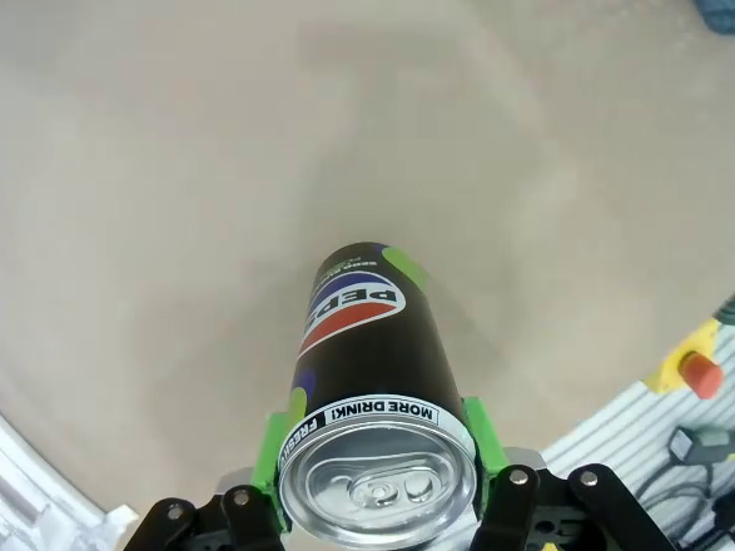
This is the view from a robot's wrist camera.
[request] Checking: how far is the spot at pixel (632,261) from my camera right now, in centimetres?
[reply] The depth is 25.6 centimetres.
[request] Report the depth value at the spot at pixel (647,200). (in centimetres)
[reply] It's 24.4 centimetres away.
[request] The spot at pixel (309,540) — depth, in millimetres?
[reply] It's about 319 millimetres away.
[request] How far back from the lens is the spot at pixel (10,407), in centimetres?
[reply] Depth: 27.0 centimetres.
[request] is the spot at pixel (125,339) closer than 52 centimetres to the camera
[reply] yes
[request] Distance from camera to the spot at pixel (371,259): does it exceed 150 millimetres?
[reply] yes
